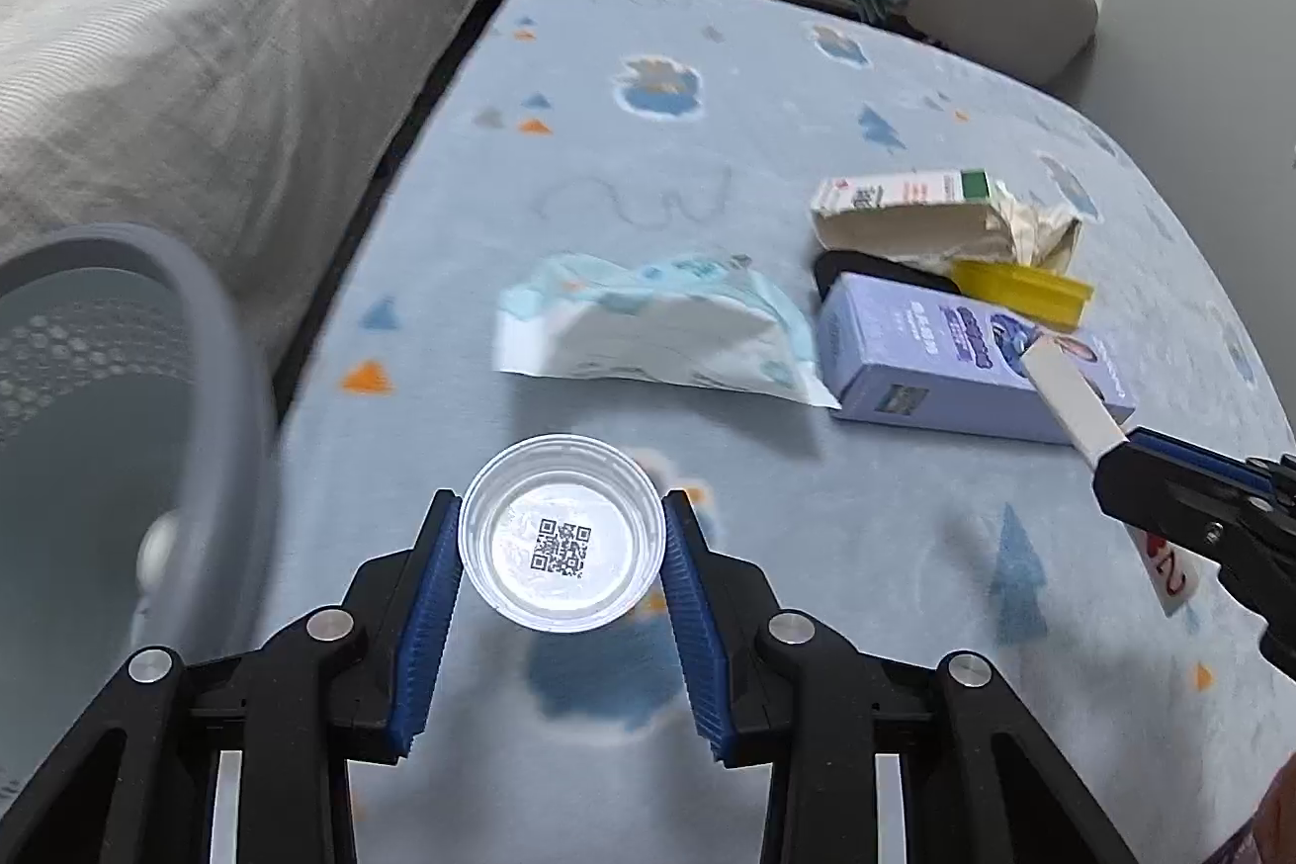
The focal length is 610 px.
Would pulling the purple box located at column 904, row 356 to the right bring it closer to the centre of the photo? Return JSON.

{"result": "no"}

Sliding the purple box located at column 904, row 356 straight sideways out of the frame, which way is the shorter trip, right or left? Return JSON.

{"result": "right"}

